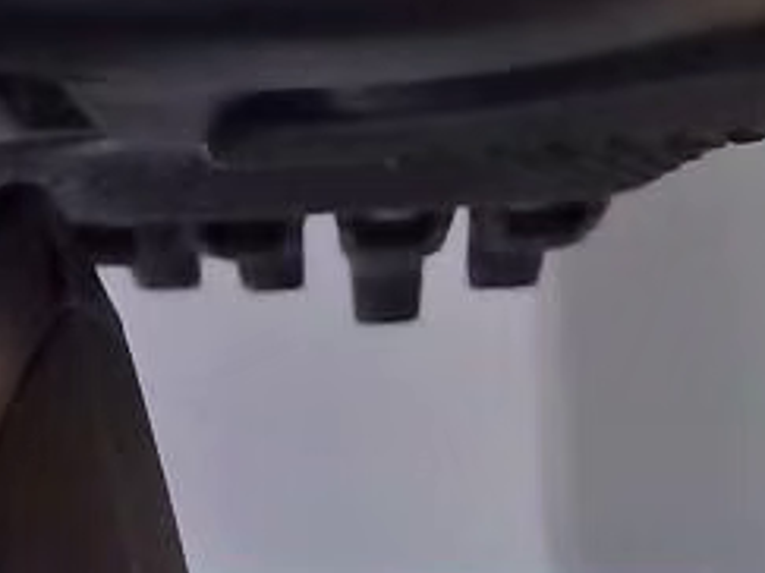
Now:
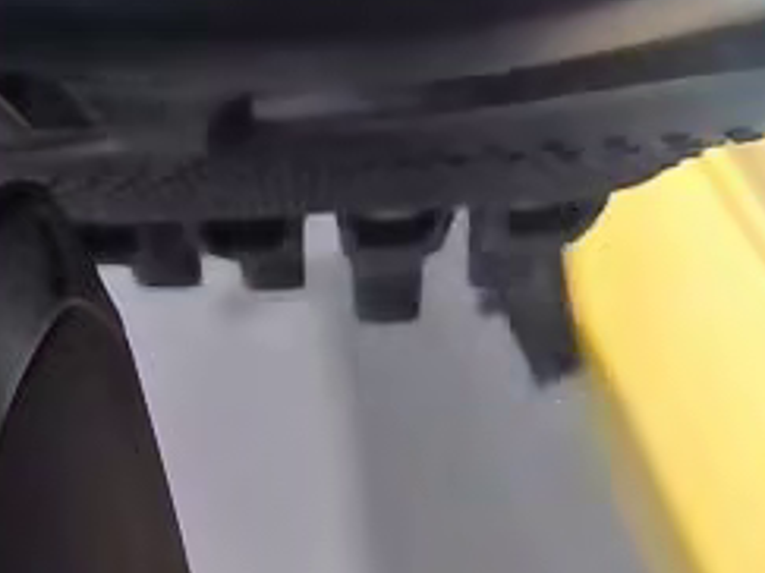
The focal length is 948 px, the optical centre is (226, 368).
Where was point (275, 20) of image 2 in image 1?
on the gripper
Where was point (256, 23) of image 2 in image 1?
on the gripper
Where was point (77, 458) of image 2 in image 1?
on the gripper
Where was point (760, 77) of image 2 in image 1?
on the gripper
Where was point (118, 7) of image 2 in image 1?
on the gripper
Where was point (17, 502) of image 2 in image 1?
on the gripper
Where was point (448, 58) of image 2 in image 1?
on the gripper
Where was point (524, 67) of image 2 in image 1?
on the gripper
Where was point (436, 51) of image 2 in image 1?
on the gripper
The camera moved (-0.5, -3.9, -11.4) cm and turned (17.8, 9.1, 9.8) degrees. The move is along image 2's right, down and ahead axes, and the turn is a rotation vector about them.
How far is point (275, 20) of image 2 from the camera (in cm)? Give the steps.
Same point in image 1: it moves with the camera, so can't triangulate
Depth by eye ≈ 6.3 cm
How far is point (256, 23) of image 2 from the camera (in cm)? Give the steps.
Same point in image 1: it moves with the camera, so can't triangulate
Depth by eye ≈ 6.3 cm
